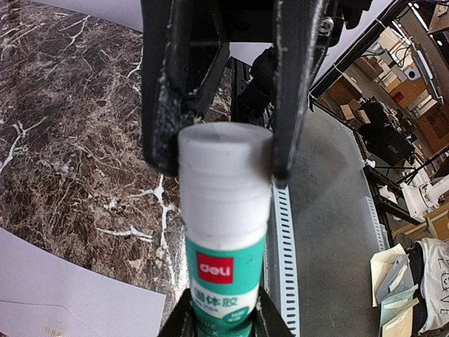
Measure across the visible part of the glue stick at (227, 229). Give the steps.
Physical span ≈ 2.0 cm
Endpoints: (186, 229), (266, 229)
Span in pixels = 266 - 186 = 80 px
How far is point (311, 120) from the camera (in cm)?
67.6
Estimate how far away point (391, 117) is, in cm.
288.5
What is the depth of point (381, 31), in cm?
50.0
